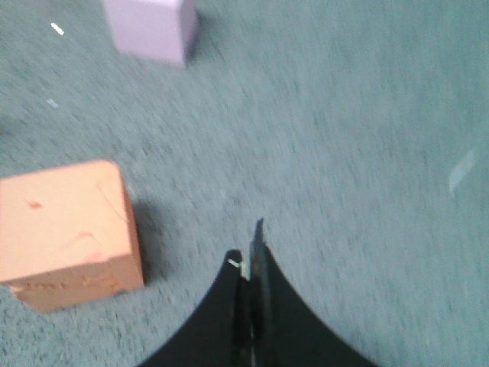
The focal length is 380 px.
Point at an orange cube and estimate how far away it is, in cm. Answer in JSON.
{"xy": [70, 248], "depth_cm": 19.3}
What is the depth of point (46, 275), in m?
0.188
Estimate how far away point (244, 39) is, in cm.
38.7
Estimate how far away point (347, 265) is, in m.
0.265
